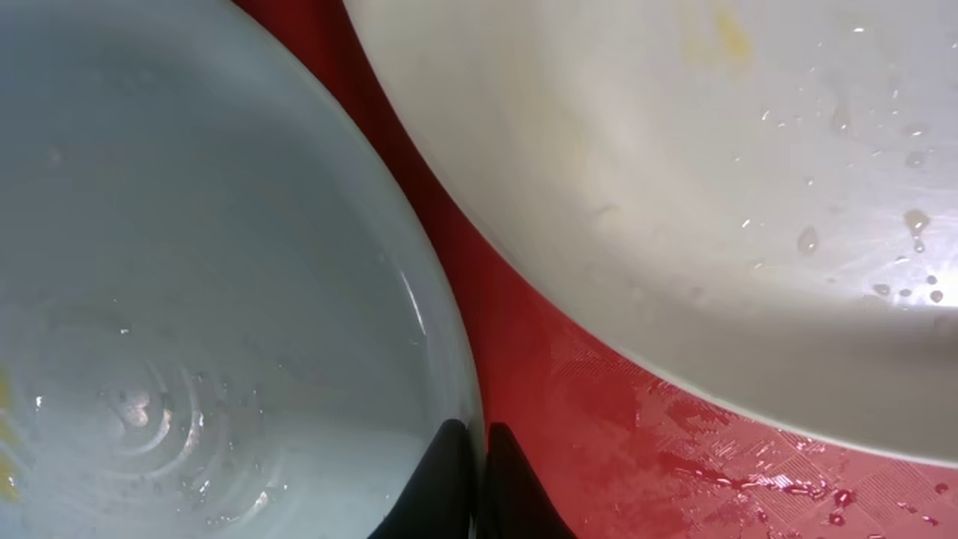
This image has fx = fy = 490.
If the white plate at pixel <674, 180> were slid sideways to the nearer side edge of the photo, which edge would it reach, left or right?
Right

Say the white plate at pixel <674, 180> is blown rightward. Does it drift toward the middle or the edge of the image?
The edge

